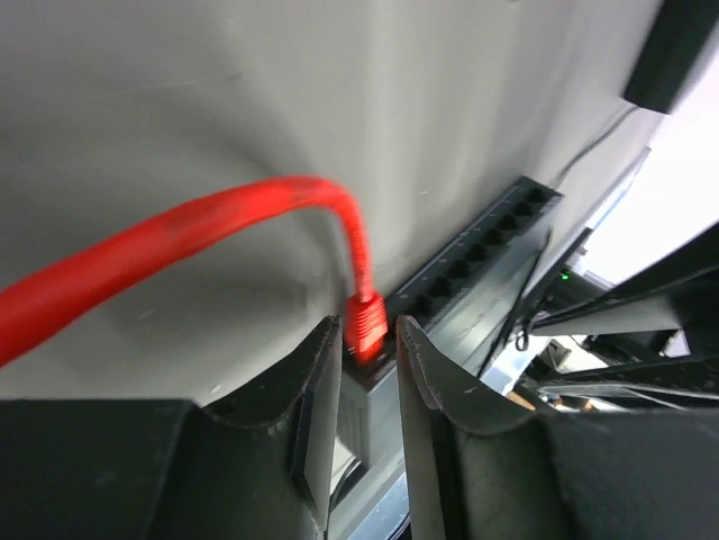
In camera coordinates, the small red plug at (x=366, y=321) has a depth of 0.16 m.
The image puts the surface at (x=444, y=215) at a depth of 0.20 m.
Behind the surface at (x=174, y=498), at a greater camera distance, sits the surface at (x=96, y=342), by 0.06 m.
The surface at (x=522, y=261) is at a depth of 0.26 m.
